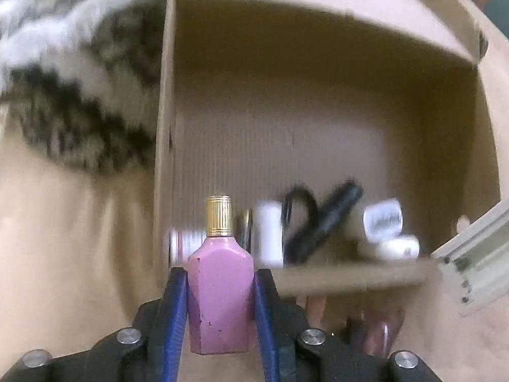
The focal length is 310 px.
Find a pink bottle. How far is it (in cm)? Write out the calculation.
Location: (220, 296)
Opposite edges: (187, 276), (254, 272)
Size in the image = sqrt((254 - 187)**2 + (276 - 272)**2) = 67 px
Actual size ~ 2.4 cm
Distance = focal length * actual size / size in the image = 310 * 2.4 / 67 = 11.1 cm
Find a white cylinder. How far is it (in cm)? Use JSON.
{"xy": [268, 234], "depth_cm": 25.0}
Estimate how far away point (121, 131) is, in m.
0.262
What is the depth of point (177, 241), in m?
0.240
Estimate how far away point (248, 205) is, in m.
0.273
